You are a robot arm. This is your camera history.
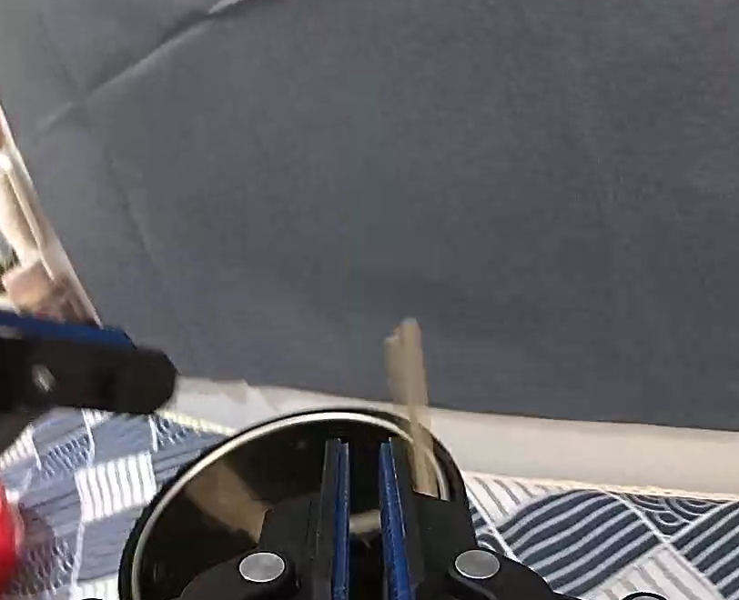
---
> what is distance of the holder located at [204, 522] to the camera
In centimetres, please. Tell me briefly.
Somewhere near 17.7 cm.
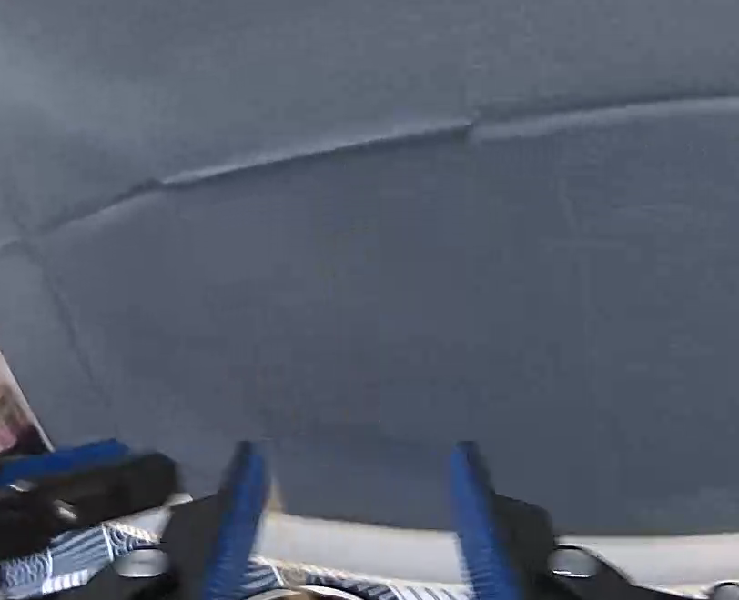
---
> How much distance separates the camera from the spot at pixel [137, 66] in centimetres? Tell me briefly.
Somewhere near 32.0 cm.
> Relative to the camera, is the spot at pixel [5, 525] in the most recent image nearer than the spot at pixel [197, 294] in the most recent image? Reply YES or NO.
YES
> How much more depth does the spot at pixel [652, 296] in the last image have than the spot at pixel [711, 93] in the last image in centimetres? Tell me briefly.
It's 5.6 cm deeper.
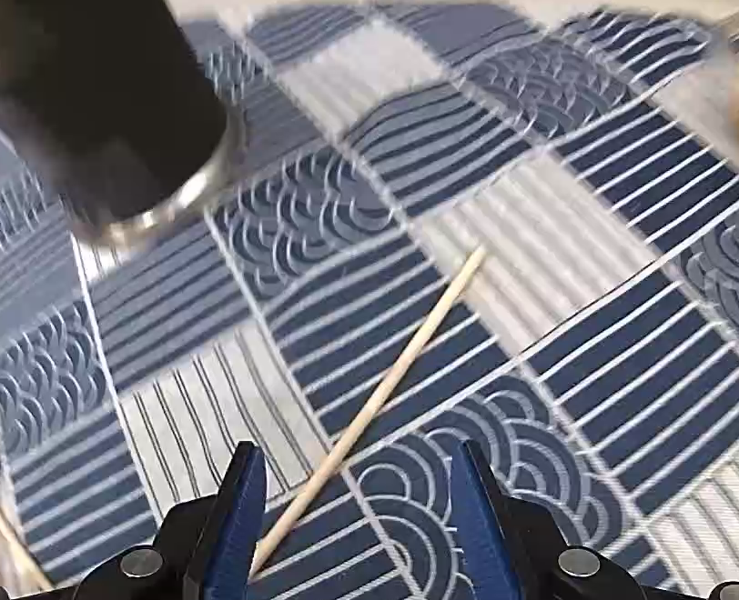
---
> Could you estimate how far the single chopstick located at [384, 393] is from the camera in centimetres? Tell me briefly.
Roughly 19.8 cm.
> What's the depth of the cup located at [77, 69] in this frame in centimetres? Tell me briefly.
Roughly 18.9 cm from the viewpoint.
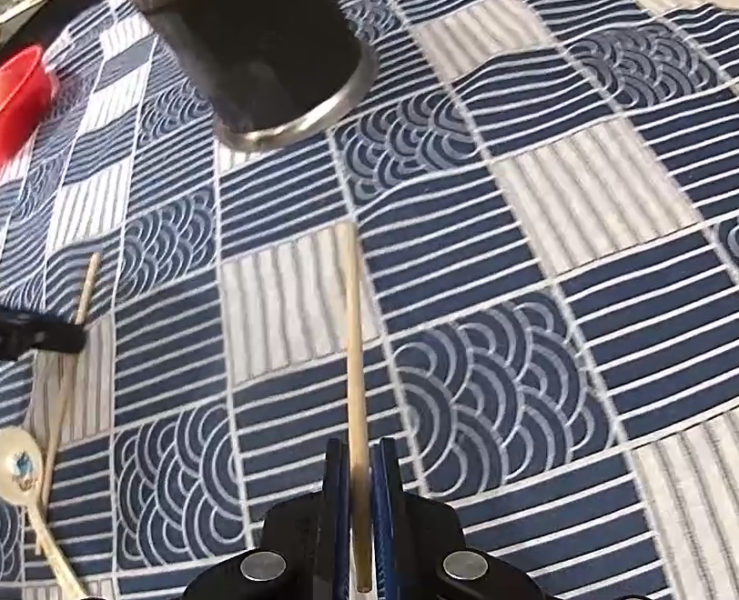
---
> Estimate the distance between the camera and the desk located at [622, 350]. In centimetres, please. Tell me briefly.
About 19.6 cm from the camera.
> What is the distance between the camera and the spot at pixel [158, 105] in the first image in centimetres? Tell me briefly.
37.7 cm, roughly.
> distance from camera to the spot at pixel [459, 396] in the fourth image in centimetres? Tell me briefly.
Close to 20.9 cm.
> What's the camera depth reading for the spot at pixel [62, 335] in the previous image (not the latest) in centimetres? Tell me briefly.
It's about 24.9 cm away.
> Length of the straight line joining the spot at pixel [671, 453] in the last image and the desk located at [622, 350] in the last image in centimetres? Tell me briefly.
Approximately 4.4 cm.
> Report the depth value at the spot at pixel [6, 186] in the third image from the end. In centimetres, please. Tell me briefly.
Looks like 41.9 cm.
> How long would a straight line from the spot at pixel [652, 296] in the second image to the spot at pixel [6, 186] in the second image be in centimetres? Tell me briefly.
~50.6 cm
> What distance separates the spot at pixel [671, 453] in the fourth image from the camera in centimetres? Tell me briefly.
It's roughly 17.0 cm from the lens.
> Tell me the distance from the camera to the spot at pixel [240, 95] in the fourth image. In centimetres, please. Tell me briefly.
I'd estimate 29.7 cm.
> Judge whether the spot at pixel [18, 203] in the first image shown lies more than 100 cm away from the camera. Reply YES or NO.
NO
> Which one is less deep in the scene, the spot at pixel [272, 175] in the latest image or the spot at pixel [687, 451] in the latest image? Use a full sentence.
The spot at pixel [687, 451] in the latest image is nearer.
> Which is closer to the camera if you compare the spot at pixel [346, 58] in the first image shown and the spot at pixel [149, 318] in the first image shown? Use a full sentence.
It's the spot at pixel [346, 58] in the first image shown.
